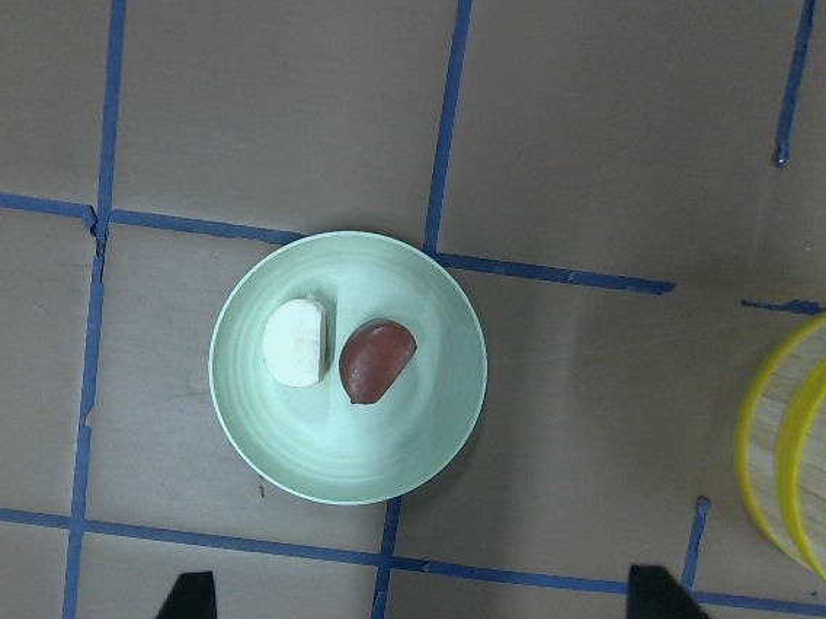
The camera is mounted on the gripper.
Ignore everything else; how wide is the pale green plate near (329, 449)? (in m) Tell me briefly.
0.199 m or so.

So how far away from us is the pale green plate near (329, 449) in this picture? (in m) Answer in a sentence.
It's about 0.514 m away.

